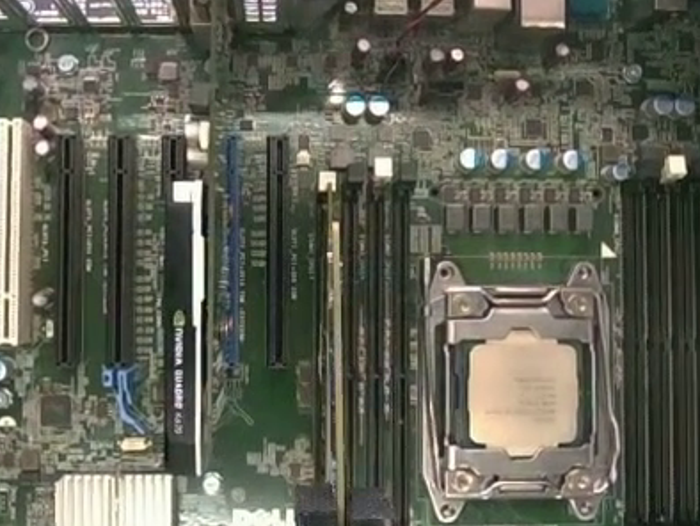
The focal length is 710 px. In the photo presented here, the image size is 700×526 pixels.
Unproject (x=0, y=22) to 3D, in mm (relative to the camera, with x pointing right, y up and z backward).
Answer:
(-135, 93, -259)

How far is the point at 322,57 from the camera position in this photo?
0.928 feet

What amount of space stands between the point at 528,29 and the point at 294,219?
0.11 m

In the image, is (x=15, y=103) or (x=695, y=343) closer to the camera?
(x=15, y=103)

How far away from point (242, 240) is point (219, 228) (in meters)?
0.05

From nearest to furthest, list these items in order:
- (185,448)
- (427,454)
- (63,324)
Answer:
(185,448)
(63,324)
(427,454)

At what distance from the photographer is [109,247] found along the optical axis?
0.882ft

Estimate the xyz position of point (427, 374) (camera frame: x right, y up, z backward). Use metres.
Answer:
(0.030, -0.044, -0.283)

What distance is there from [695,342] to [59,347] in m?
0.25

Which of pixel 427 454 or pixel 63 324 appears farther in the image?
pixel 427 454

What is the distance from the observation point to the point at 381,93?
285 mm

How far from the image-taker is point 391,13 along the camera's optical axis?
0.27 m

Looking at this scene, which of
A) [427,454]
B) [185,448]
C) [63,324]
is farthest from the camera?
[427,454]

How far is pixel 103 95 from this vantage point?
0.27 meters

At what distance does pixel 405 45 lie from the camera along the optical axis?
285 mm

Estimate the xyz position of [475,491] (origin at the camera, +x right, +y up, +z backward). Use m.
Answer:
(0.049, -0.090, -0.282)

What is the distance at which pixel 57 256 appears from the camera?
0.27 meters

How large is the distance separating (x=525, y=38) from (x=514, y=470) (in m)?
0.17

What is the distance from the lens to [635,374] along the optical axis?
0.959 ft

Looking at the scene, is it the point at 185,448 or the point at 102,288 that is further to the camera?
the point at 102,288

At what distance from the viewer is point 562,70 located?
0.29m

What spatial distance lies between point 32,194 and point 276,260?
0.326ft

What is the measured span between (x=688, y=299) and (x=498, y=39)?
0.13 metres
